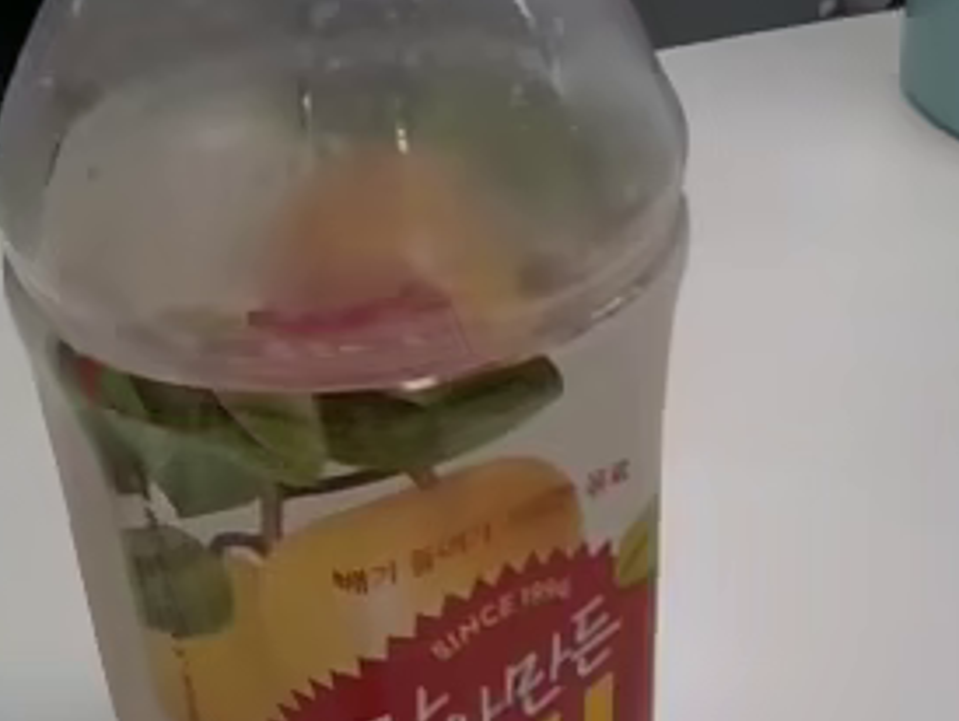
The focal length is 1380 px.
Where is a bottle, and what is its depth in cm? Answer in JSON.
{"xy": [341, 236], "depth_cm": 10.8}
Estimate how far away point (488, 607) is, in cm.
12.7
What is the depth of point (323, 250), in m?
0.108
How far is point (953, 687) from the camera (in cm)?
25.3
